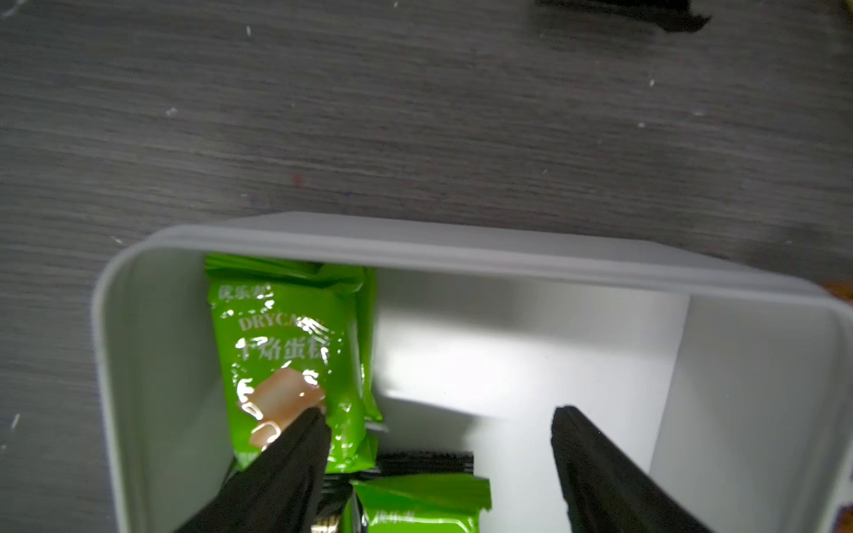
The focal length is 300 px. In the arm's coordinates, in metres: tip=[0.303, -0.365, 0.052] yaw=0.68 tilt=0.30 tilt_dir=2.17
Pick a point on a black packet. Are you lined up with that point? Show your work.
Black packet: pixel (424, 460)
Spot straight below the gripper: (427, 373)
Offset right in the picture ≈ -0.002 m
Offset up in the picture ≈ -0.036 m
Picture right, in the arm's axes = (cos(yaw), sin(yaw)) = (cos(0.68), sin(0.68)) = (0.778, 0.629)
Picture up, in the arm's axes = (-sin(yaw), cos(yaw)) = (-0.629, 0.778)
Move = offset right × picture right + offset up × picture up = -0.002 × (0.778, 0.629) + (-0.036) × (-0.629, 0.778) = (0.021, -0.029) m
New position = tip + move = (0.303, -0.365) + (0.021, -0.029) = (0.324, -0.394) m
Length of the move = √(0.021² + (-0.029)²) = 0.036 m
Lined up (within 0.02 m)? 0.036 ≥ 0.02, so no
